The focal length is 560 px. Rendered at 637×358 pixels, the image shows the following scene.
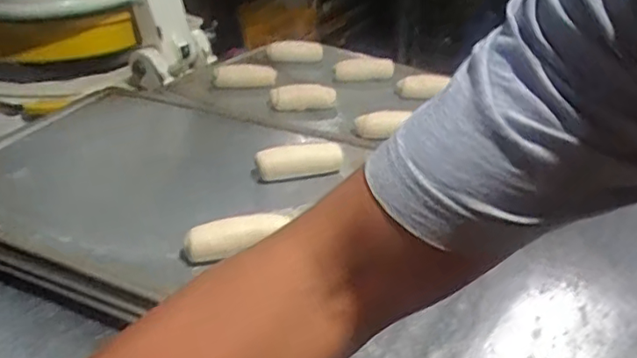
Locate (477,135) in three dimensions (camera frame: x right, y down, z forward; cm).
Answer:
(6.5, -1.8, 22.7)

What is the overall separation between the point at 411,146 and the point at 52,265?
386 millimetres

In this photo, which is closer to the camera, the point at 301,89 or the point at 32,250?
the point at 32,250

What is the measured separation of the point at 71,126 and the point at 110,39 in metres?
0.30

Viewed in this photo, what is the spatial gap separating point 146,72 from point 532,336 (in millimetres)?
735

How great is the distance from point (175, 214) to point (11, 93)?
17.29 inches

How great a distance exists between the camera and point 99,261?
19.48 inches

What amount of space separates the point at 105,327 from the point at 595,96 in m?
0.42

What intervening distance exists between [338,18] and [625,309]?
252.9cm

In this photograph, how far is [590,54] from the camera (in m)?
0.21

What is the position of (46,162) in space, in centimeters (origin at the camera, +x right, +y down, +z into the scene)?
(-33.8, -2.0, 69.5)

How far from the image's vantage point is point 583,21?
0.686ft

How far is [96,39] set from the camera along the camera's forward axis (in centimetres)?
96.9

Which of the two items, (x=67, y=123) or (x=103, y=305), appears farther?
(x=67, y=123)

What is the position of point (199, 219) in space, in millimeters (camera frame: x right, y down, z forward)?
(-167, 57, 785)

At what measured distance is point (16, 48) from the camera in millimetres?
1004

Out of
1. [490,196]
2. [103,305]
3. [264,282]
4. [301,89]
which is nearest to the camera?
[490,196]

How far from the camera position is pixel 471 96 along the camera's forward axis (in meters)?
0.24

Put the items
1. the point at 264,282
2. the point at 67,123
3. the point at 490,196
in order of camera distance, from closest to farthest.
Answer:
the point at 490,196 → the point at 264,282 → the point at 67,123

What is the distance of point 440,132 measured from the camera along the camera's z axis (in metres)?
0.24

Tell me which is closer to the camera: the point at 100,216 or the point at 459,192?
the point at 459,192

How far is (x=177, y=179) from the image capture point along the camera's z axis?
28.76 inches

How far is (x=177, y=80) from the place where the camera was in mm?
952
